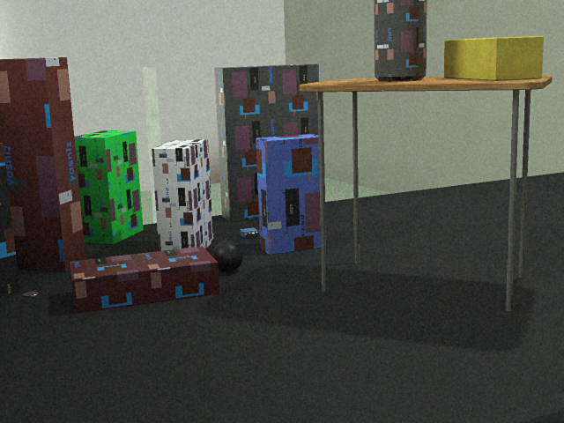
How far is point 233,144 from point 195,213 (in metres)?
0.242

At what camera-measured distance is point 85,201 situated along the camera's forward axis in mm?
1189

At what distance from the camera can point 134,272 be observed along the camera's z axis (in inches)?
34.96

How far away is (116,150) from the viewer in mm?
1188

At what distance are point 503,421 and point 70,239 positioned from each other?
68.1 centimetres

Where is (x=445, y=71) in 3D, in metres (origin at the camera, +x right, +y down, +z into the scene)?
(0.204, -0.175, 0.920)

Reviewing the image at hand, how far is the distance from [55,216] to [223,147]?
370 mm

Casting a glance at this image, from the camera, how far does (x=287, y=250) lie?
1.109m

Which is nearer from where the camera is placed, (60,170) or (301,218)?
(60,170)

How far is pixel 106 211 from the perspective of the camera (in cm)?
118.0

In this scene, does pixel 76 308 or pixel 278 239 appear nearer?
pixel 76 308

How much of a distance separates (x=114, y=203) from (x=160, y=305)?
0.342m

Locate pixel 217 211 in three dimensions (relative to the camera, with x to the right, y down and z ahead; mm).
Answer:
(-428, 3, 4856)

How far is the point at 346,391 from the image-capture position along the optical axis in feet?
2.140

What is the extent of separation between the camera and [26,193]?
3.397ft

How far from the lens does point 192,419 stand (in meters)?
0.611

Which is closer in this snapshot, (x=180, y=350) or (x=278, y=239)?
(x=180, y=350)
